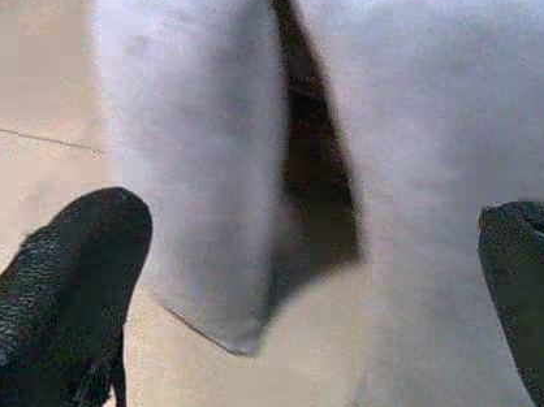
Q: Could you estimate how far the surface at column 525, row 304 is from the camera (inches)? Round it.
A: 3
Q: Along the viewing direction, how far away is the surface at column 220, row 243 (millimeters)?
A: 496
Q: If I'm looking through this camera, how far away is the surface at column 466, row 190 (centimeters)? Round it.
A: 30
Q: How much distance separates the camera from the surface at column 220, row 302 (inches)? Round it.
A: 22
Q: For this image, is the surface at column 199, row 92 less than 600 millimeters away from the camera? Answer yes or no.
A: Yes.
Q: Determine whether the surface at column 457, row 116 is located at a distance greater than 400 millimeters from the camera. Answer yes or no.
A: No.
